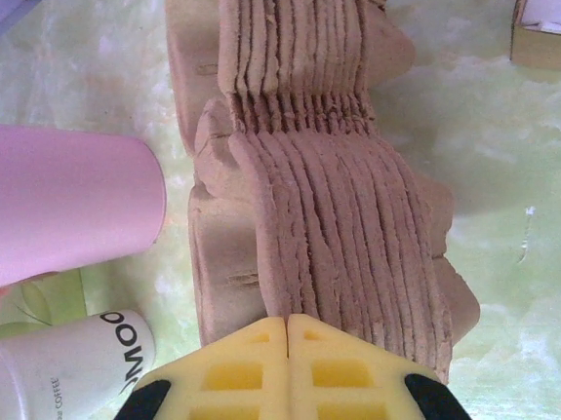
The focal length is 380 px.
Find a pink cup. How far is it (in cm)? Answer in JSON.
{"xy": [59, 201], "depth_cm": 23.7}
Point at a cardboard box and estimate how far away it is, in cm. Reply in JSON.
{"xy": [536, 49], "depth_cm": 14.5}
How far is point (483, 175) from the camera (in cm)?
19.3
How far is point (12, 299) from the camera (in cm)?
32.3
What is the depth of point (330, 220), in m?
0.110
